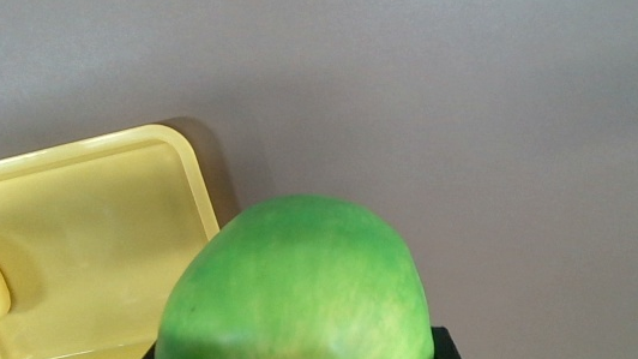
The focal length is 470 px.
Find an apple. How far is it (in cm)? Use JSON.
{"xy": [294, 352], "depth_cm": 10.6}
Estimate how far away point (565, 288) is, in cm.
50.1
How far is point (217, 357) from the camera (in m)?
0.11
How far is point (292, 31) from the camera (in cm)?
42.4
